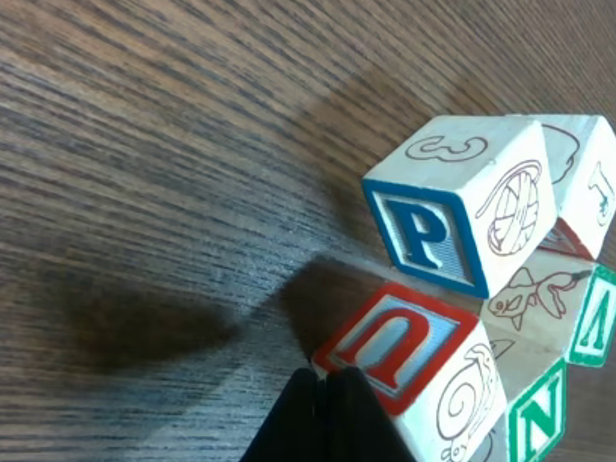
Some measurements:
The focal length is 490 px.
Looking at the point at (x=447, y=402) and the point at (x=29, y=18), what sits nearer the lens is the point at (x=29, y=18).
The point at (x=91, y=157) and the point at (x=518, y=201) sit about 0.084 meters from each other.
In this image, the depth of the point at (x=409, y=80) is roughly 0.119 meters.
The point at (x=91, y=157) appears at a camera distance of 0.080 meters.
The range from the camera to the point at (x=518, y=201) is 0.104 meters.
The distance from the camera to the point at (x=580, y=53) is 0.166 meters.
